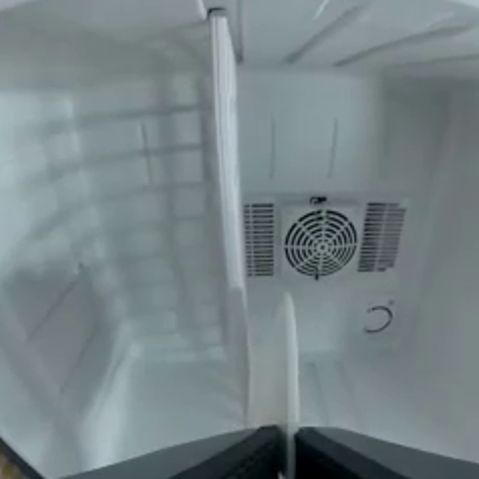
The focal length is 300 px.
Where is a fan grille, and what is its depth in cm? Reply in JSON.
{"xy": [323, 240], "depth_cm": 32.0}
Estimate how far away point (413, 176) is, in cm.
29.5
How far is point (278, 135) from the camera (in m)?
0.264
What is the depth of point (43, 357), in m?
0.212
